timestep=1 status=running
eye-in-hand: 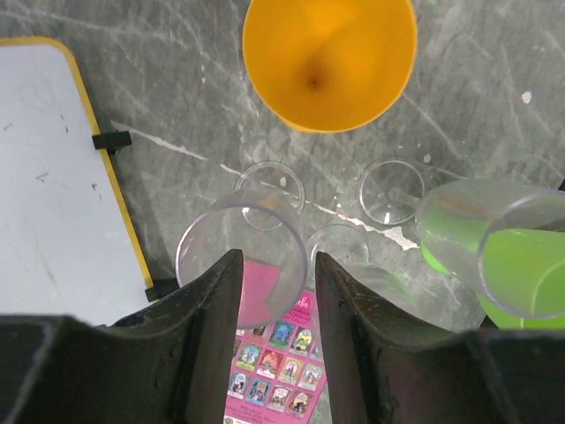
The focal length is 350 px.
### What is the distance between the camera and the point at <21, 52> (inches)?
11

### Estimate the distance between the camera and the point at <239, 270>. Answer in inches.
5

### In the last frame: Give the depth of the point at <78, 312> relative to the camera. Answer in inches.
12

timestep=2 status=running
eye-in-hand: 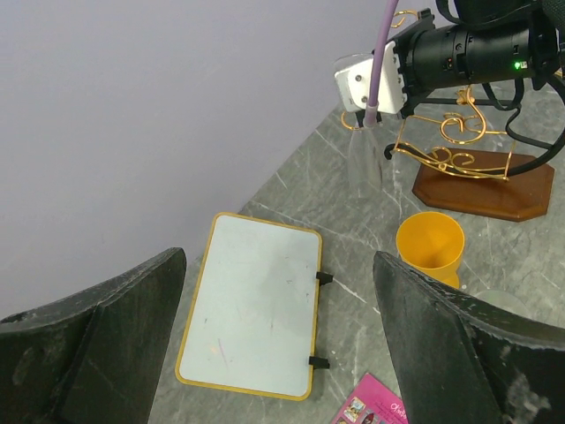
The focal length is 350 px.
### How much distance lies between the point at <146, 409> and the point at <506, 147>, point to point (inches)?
29

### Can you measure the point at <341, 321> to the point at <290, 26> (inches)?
23

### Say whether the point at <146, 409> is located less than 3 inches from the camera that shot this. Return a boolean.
false

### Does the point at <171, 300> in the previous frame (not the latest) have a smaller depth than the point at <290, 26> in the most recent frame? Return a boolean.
true

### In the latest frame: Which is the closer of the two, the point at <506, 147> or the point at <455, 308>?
point at <455, 308>

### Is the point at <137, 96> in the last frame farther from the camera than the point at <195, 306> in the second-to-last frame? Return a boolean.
true

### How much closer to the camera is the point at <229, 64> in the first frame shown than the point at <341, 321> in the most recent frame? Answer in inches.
11

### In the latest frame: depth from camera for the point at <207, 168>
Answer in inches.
28

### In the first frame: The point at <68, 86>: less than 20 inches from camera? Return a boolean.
true

